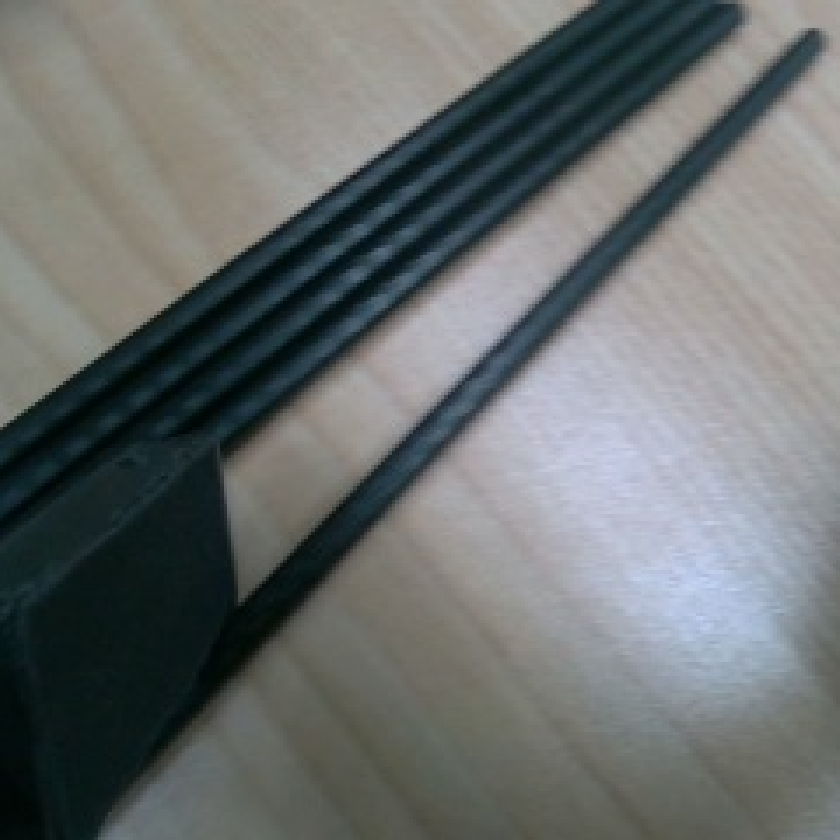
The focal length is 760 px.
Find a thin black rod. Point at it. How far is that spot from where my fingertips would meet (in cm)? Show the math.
Where the fingertips would meet: at (573, 463), depth ≈ 11.2 cm
Thin black rod: at (281, 596), depth ≈ 9.6 cm
Ahead = object depth − fingertip depth = 9.6 − 11.2 = -1.6 cm
Right of the fingertips ≈ -3.8 cm
Down from the fingertips ≈ 1.6 cm
Straight-line distance = √(ahead² + right² + down²) = √((-1.6)² + (-3.8)² + 1.6²) = 4.4 cm
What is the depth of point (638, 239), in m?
0.113
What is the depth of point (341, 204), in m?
0.108
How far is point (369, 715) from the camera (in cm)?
9.3
